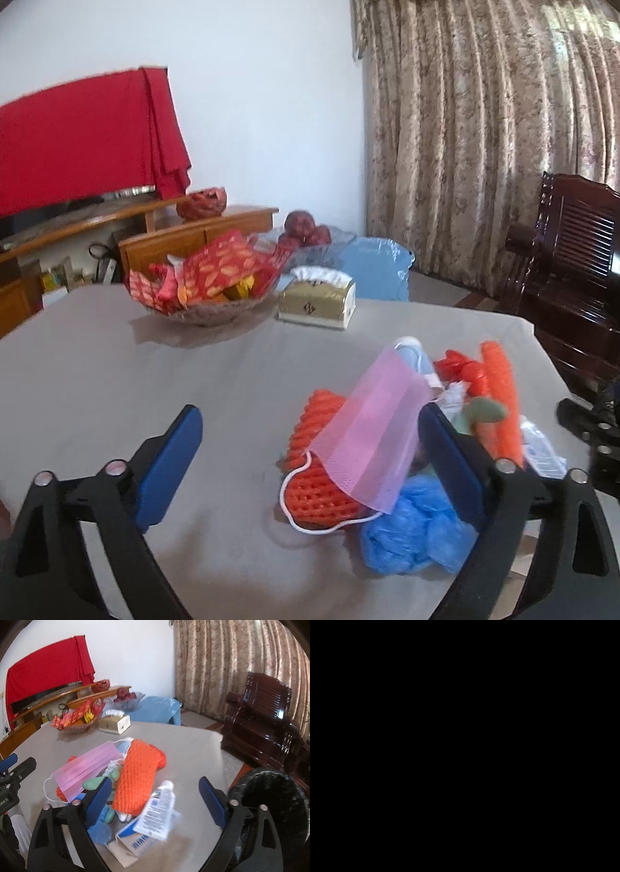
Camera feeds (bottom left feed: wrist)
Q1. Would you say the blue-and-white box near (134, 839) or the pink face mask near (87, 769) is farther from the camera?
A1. The pink face mask is the more distant one.

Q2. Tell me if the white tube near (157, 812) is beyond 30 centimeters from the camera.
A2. no

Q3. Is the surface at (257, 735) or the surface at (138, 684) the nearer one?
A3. The surface at (257, 735), it seems.

